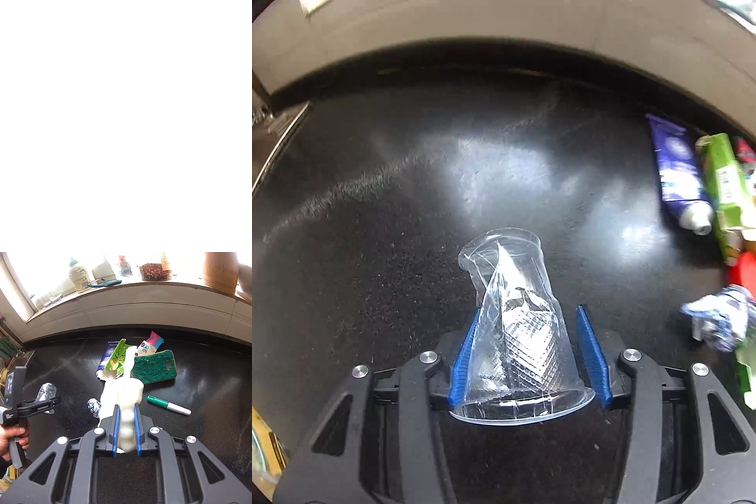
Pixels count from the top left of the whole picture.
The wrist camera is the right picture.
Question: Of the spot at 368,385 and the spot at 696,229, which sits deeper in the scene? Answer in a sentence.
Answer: Comparing the spot at 696,229 and the spot at 368,385, the more distant object is the spot at 696,229.

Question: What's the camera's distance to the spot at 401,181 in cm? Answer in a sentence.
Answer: Relative to the camera, the spot at 401,181 sits at a depth of 18.9 centimeters.

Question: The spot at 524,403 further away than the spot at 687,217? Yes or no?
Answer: No

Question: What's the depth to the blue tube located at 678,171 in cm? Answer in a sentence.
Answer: Relative to the camera, the blue tube located at 678,171 sits at a depth of 17.8 centimeters.

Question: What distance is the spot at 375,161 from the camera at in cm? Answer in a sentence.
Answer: The spot at 375,161 appears at a camera distance of 19.8 centimeters.

